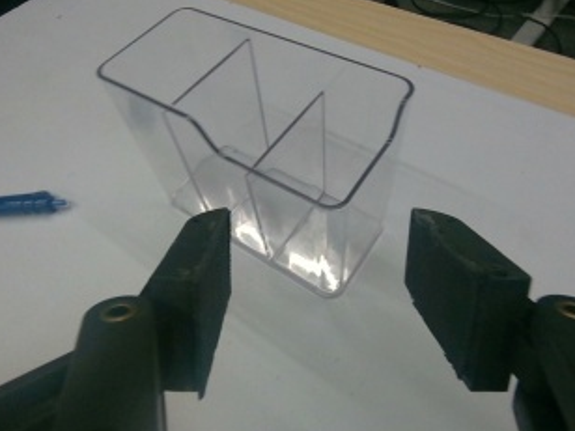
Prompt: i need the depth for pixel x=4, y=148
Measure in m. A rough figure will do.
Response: 0.30 m

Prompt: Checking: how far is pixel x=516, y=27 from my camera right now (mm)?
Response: 1363 mm

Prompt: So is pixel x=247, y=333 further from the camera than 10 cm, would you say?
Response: yes

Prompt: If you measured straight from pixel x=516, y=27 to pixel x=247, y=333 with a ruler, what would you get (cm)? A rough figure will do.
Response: 156 cm

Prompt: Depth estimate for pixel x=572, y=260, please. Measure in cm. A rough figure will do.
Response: 22 cm

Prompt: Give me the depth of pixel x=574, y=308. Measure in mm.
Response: 68 mm

